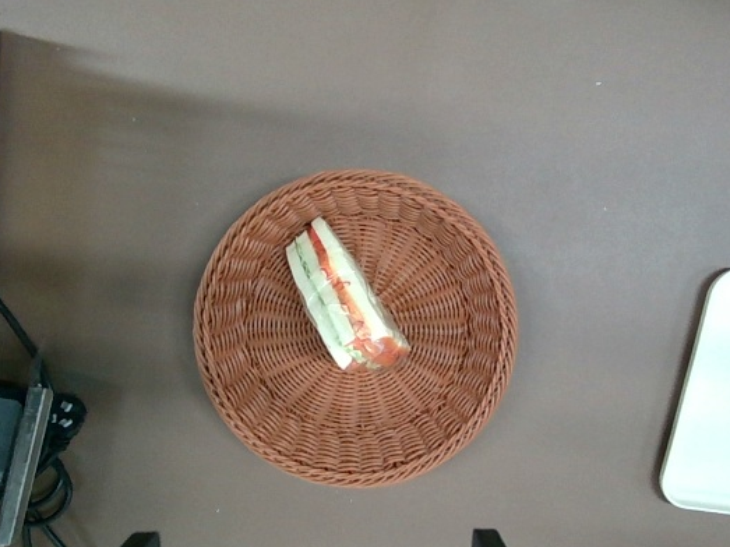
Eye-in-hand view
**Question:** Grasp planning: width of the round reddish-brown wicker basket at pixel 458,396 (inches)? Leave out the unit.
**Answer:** 11.5

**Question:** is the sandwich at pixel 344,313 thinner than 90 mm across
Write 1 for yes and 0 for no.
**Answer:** 1

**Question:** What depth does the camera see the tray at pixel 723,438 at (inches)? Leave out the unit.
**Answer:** 22.9

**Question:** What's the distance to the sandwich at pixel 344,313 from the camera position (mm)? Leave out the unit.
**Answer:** 457

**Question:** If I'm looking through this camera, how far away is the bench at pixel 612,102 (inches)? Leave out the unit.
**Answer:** 20.9

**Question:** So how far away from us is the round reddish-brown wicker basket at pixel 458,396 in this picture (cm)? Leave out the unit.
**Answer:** 52.8

